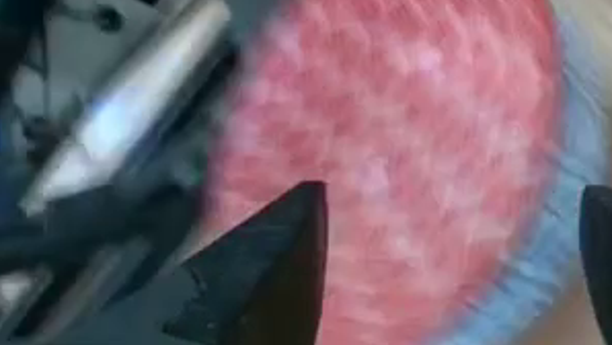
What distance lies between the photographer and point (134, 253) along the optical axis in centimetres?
36.0

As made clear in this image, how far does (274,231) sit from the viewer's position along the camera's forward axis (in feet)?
0.289

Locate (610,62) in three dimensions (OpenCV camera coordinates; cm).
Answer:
(9.1, -3.2, 18.6)

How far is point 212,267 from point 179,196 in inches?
10.35

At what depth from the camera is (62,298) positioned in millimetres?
410

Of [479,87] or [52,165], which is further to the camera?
[52,165]

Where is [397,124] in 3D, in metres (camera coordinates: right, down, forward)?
(0.024, -0.013, 0.173)

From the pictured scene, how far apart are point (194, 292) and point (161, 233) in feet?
0.919

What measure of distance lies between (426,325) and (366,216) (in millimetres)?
33

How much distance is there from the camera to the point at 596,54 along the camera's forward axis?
0.624 feet

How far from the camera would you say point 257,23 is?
29.7 cm

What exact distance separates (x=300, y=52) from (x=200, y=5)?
0.708 feet

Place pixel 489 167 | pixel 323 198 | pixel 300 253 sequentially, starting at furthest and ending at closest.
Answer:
pixel 489 167
pixel 323 198
pixel 300 253

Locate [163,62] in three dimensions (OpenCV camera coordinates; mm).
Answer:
(-87, -69, 421)

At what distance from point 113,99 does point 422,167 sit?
1.120 ft

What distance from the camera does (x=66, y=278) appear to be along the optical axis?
41.3cm

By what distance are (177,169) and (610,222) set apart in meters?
0.265

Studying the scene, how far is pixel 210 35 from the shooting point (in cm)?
38.2

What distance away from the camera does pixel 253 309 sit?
7.1cm

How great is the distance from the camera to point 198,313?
6.8 cm

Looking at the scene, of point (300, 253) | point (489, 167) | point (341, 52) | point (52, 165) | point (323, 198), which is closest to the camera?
point (300, 253)

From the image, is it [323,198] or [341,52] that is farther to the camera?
[341,52]
